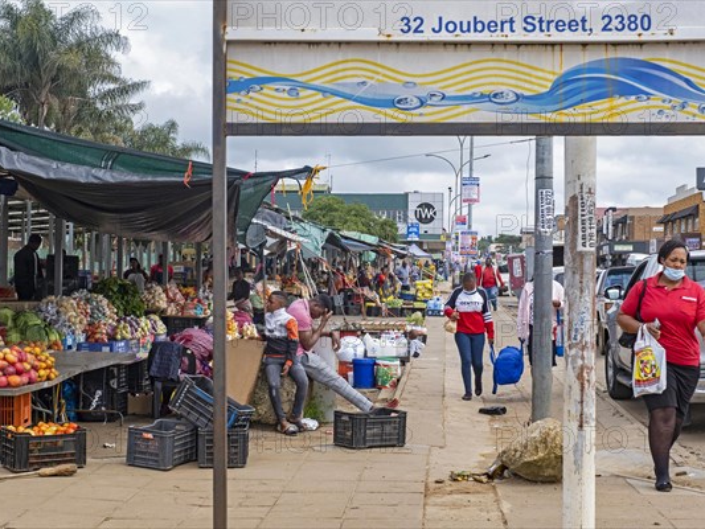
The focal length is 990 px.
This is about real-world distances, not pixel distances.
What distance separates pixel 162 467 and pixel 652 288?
4.38m

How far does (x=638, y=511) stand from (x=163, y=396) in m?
5.80

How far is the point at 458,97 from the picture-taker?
17.5 ft

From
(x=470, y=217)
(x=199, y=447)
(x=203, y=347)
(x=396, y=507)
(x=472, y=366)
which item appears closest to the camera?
(x=396, y=507)

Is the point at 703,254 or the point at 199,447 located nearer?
the point at 199,447

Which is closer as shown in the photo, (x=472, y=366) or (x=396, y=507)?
(x=396, y=507)

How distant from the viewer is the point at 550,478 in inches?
318

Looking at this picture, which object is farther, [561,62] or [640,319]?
[640,319]

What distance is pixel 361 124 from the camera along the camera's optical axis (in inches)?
211

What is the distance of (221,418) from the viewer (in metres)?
5.17

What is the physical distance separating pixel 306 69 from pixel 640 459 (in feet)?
19.9

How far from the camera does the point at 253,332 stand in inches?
498

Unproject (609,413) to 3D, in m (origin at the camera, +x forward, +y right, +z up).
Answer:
(12.94, 3.37, -1.96)

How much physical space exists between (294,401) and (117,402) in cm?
213

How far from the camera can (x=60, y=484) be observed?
7.90 m

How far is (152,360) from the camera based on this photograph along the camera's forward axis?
36.5ft

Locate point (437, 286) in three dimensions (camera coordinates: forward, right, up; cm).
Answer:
(6677, 573, -148)

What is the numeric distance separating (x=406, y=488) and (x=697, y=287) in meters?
2.84

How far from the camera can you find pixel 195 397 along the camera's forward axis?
8.94 metres

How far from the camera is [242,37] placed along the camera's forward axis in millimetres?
5314

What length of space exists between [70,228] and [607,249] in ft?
119

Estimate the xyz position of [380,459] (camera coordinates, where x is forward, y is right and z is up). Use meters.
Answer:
(9.19, 0.26, -1.82)

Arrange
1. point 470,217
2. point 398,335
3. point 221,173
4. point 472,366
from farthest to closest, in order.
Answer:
point 470,217 → point 398,335 → point 472,366 → point 221,173
